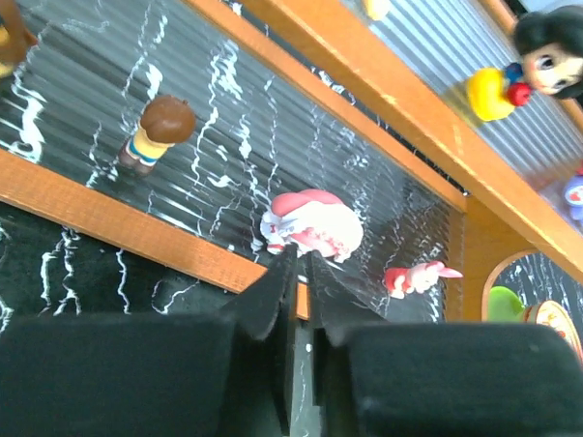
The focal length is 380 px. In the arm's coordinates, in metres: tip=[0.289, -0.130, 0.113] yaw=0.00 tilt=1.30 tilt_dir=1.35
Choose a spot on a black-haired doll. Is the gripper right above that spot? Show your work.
Black-haired doll: at (565, 45)
Where the gripper would land: (208, 284)
Error right in the picture ≈ 0.052 m
Error up in the picture ≈ 0.071 m
Picture right, in the arm's axes = (cos(yaw), sin(yaw)) = (cos(0.00), sin(0.00)) = (1.000, 0.000)
Picture up, in the arm's axes = (-sin(yaw), cos(yaw)) = (0.000, 1.000)
Move = error right · picture right + error up · picture up = 0.052 · (1.000, 0.000) + 0.071 · (0.000, 1.000) = (0.052, 0.071) m
New position = tip + move = (0.289, -0.130) + (0.052, 0.071) = (0.341, -0.059) m
Length of the move = √(0.052² + 0.071²) = 0.088 m
Lined up (within 0.02 m)? 0.088 ≥ 0.02, so no
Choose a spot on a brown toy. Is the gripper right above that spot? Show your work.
Brown toy: at (167, 122)
Where the gripper would land: (208, 284)
Error right in the picture ≈ -0.050 m
Error up in the picture ≈ 0.060 m
Picture right, in the arm's axes = (cos(yaw), sin(yaw)) = (cos(0.00), sin(0.00)) = (1.000, 0.000)
Picture up, in the arm's axes = (-sin(yaw), cos(yaw)) = (0.000, 1.000)
Move = error right · picture right + error up · picture up = -0.050 · (1.000, 0.000) + 0.060 · (0.000, 1.000) = (-0.050, 0.060) m
New position = tip + move = (0.289, -0.130) + (-0.050, 0.060) = (0.239, -0.070) m
Length of the move = √((-0.050)² + 0.060²) = 0.078 m
Lined up (within 0.02 m)? 0.078 ≥ 0.02, so no
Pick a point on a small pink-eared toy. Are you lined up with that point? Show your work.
Small pink-eared toy: at (401, 281)
Where the gripper would land: (208, 284)
Error right in the picture ≈ 0.146 m
Error up in the picture ≈ 0.014 m
Picture right, in the arm's axes = (cos(yaw), sin(yaw)) = (cos(0.00), sin(0.00)) = (1.000, 0.000)
Picture up, in the arm's axes = (-sin(yaw), cos(yaw)) = (0.000, 1.000)
Move = error right · picture right + error up · picture up = 0.146 · (1.000, 0.000) + 0.014 · (0.000, 1.000) = (0.146, 0.014) m
New position = tip + move = (0.289, -0.130) + (0.146, 0.014) = (0.435, -0.116) m
Length of the move = √(0.146² + 0.014²) = 0.147 m
Lined up (within 0.02 m)? 0.147 ≥ 0.02, so no
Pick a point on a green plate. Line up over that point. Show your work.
Green plate: at (505, 306)
Where the gripper would land: (208, 284)
Error right in the picture ≈ 0.350 m
Error up in the picture ≈ 0.010 m, after correcting for the viewing angle (in raw pixels, the point is below the landing spot)
Picture right, in the arm's axes = (cos(yaw), sin(yaw)) = (cos(0.00), sin(0.00)) = (1.000, 0.000)
Picture up, in the arm's axes = (-sin(yaw), cos(yaw)) = (0.000, 1.000)
Move = error right · picture right + error up · picture up = 0.350 · (1.000, 0.000) + 0.010 · (0.000, 1.000) = (0.350, 0.010) m
New position = tip + move = (0.289, -0.130) + (0.350, 0.010) = (0.639, -0.120) m
Length of the move = √(0.350² + 0.010²) = 0.350 m
Already lined up (within 0.02 m)? 0.350 ≥ 0.02, so no
